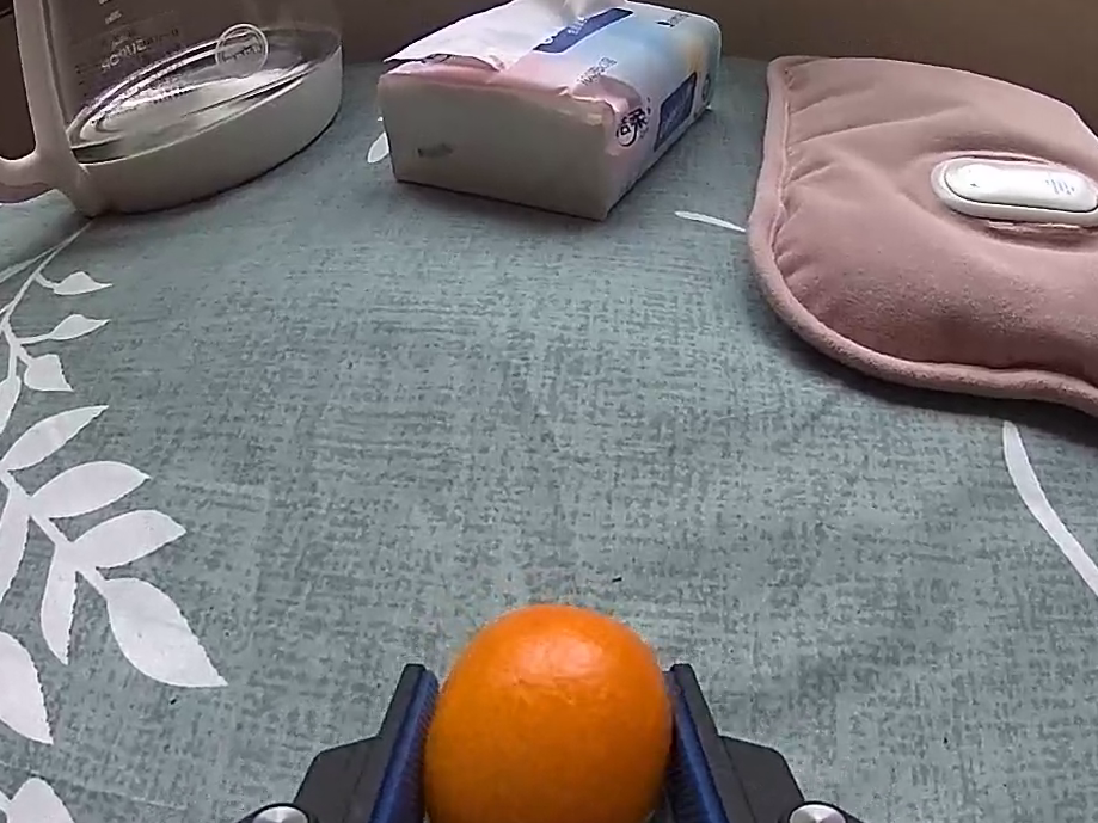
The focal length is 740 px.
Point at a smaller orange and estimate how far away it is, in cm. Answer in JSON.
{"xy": [546, 753], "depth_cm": 9.4}
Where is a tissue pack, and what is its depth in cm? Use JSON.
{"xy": [546, 100], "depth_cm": 20.9}
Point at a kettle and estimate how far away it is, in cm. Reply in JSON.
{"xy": [181, 51], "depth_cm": 25.2}
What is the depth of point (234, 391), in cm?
18.3
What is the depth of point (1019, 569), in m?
0.136
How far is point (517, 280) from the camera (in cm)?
20.6
